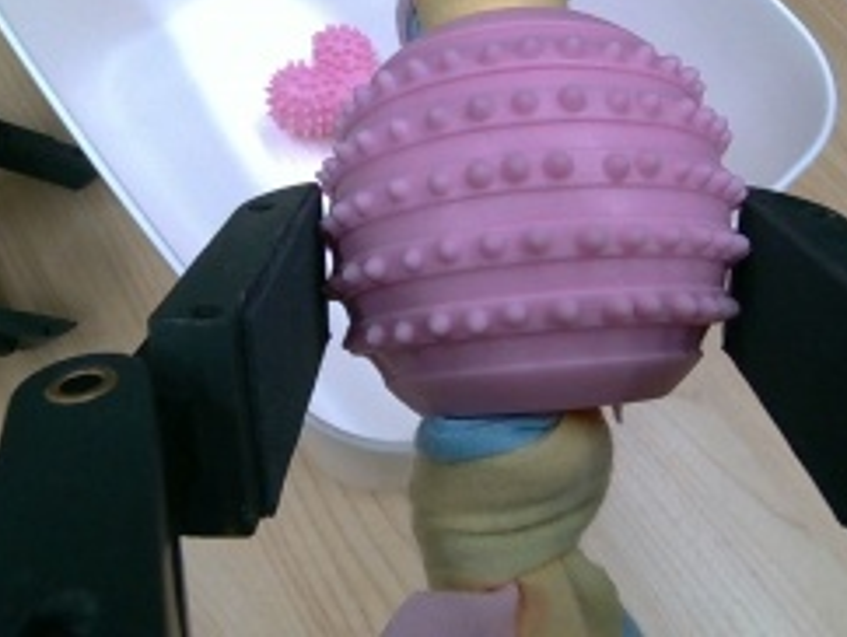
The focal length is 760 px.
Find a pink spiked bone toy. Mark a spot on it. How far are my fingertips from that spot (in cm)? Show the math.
Where the fingertips would meet: at (527, 275), depth ≈ 11.2 cm
Pink spiked bone toy: at (533, 190), depth ≈ 8.4 cm
Ahead = object depth - fingertip depth = 8.4 - 11.2 = -2.8 cm
Right of the fingertips ≈ -0.2 cm
Down from the fingertips ≈ -1.1 cm
Straight-line distance = sqrt(ahead^2 + right^2 + down^2) = sqrt((-2.8)^2 + (-0.2)^2 + (-1.1)^2) = 3.0 cm
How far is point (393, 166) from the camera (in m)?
0.091
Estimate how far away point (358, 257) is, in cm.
9.2
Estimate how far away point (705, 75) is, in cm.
25.8
